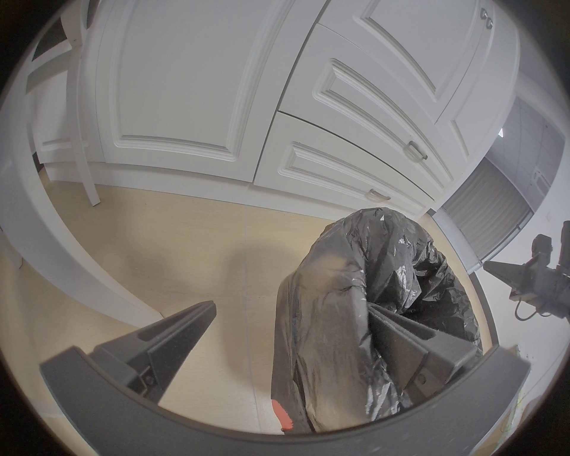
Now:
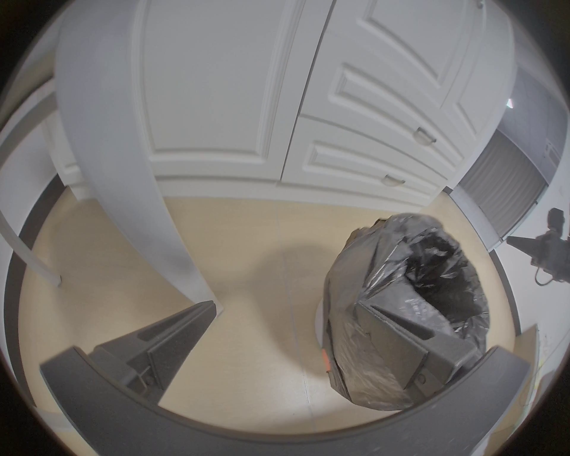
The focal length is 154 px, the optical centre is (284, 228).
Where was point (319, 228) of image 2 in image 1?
[292, 240]
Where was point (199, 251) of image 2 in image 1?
[151, 253]
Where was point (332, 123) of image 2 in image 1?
[315, 124]
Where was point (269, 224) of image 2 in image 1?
[234, 231]
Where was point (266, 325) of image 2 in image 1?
[215, 348]
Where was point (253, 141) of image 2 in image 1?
[224, 135]
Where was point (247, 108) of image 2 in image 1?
[221, 97]
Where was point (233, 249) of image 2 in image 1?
[189, 256]
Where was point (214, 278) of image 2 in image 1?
[163, 287]
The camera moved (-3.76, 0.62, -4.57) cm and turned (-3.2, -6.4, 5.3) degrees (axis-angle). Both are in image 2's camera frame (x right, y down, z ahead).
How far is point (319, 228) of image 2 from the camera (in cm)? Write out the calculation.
In image 1: (292, 240)
Lens distortion: small
Corrected for the turn = (292, 240) rotated by (3.2, 6.4, -5.3) degrees = (310, 230)
Parallax in x = 310 − 319 = -9 px, too small to triangulate
Depth by eye ≈ 46.2 cm
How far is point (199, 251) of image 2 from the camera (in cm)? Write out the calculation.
In image 1: (151, 253)
Lens distortion: too large to triangulate
Depth by eye ≈ 33.1 cm
